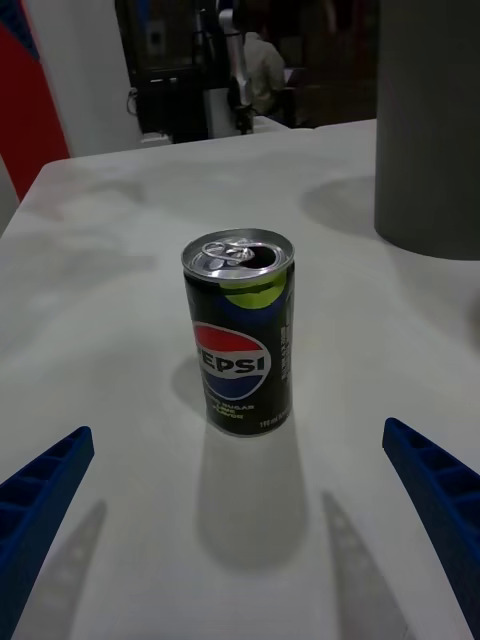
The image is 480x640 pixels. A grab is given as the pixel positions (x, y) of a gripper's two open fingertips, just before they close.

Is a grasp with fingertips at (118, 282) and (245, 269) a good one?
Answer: No

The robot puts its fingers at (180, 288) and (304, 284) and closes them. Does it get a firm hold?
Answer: Yes

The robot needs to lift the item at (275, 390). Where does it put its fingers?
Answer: [[168, 310], [314, 302]]

